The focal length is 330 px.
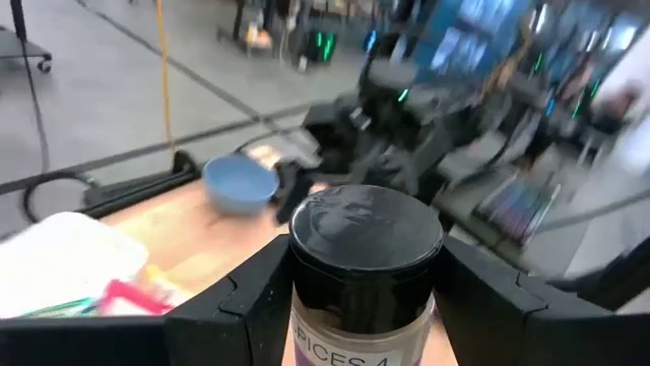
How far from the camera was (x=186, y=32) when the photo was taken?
14.153ft

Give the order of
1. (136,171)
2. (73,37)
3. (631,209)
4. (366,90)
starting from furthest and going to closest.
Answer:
(631,209) → (73,37) → (136,171) → (366,90)

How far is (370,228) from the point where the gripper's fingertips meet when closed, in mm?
17

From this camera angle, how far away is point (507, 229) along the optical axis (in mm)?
841

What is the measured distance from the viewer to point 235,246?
619 millimetres

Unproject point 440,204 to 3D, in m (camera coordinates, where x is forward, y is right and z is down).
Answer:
(0.911, 0.312, 0.051)

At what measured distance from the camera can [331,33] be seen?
5.000 m

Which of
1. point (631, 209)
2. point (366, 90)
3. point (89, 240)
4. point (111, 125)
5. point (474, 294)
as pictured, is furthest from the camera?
point (631, 209)

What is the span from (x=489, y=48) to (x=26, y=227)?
206.2 centimetres

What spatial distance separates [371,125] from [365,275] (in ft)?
1.108

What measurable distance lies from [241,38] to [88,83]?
2353mm

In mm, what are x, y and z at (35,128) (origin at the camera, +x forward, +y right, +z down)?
(1943, -1746, -344)

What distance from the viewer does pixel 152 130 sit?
7.697 ft

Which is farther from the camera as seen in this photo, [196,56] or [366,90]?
[196,56]

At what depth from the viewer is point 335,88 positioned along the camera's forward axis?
14.874ft

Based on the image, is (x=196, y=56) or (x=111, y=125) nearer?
(x=111, y=125)

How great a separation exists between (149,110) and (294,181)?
8.503 feet

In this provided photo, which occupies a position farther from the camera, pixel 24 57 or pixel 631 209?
pixel 631 209

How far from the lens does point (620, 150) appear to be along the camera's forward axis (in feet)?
14.044

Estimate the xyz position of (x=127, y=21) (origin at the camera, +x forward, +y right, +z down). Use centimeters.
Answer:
(381.5, -234.6, -192.6)

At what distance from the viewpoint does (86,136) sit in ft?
6.723

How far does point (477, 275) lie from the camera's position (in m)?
0.073

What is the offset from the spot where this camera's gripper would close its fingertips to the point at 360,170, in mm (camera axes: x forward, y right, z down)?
(235, 24, -36)

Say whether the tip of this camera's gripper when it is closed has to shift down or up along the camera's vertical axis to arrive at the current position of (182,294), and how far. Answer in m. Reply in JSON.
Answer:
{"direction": "down", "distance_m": 0.102}

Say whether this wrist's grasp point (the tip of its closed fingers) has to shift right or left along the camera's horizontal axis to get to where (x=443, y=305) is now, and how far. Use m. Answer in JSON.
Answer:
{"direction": "right", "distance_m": 0.022}

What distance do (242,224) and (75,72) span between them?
2842mm

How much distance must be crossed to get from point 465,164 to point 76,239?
3.081 ft
